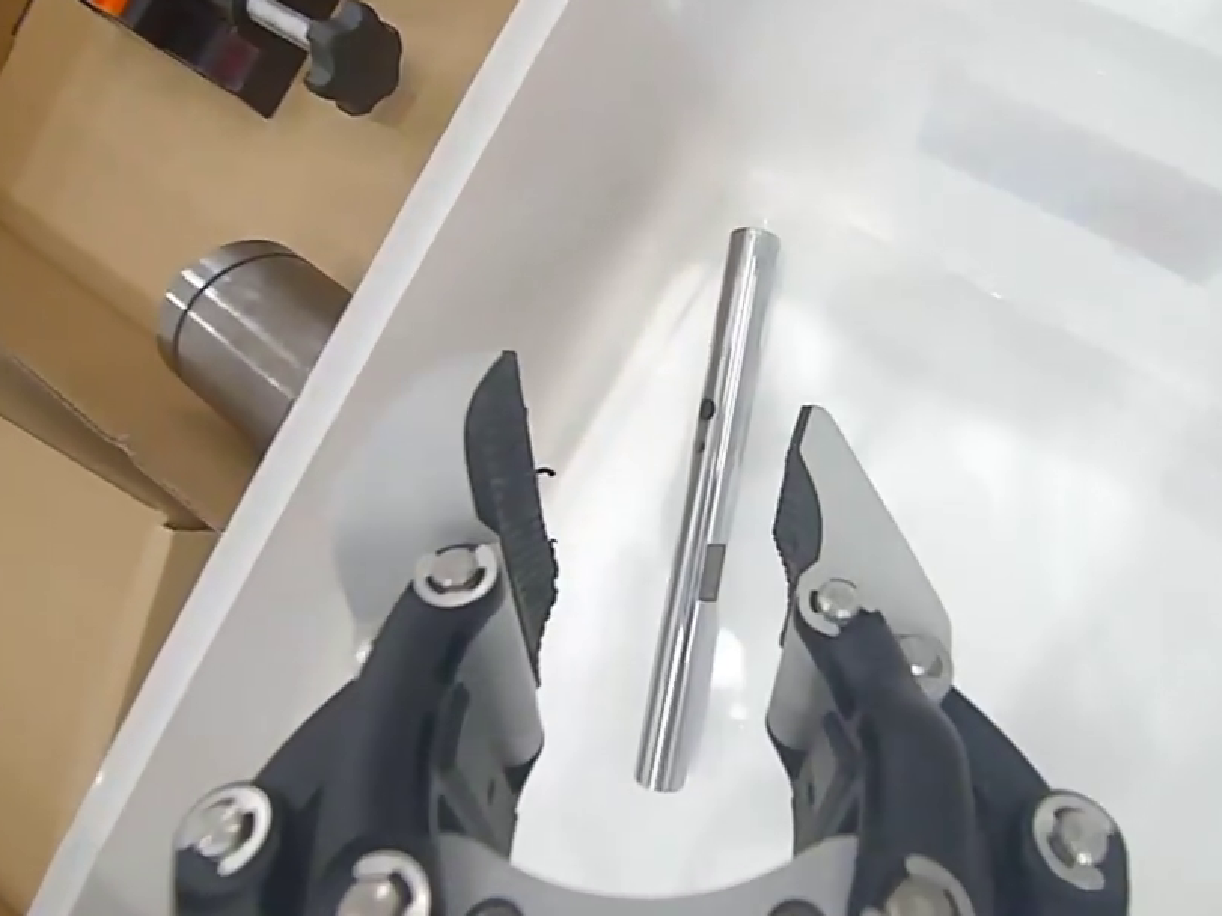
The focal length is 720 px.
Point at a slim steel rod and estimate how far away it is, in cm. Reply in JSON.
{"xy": [705, 512], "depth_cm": 19.7}
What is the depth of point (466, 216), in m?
0.143
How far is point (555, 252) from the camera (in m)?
0.179
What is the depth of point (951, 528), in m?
0.188
